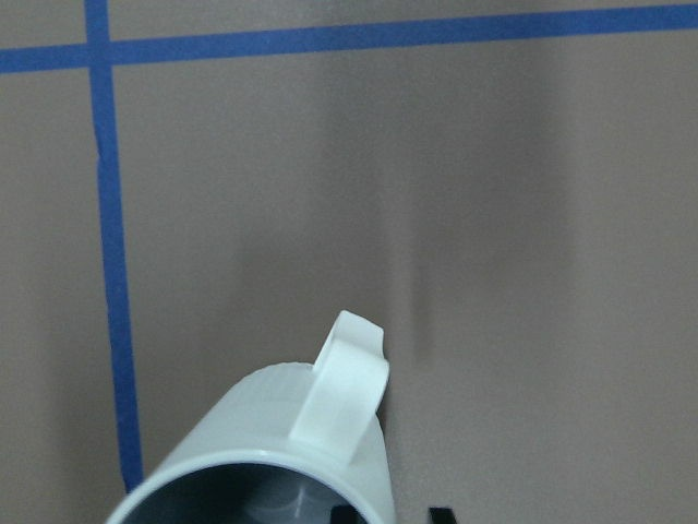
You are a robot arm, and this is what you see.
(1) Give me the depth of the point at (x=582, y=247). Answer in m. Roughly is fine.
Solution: I'd estimate 0.22 metres.
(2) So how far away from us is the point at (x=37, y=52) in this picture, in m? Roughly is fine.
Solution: 0.22 metres, roughly.
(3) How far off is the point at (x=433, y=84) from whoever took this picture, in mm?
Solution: 213 millimetres, roughly.
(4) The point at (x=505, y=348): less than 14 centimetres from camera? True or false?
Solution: False.
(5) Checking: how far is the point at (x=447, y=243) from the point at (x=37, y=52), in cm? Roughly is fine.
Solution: It comes to 19 centimetres.
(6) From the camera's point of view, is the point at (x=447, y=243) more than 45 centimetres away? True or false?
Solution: False.
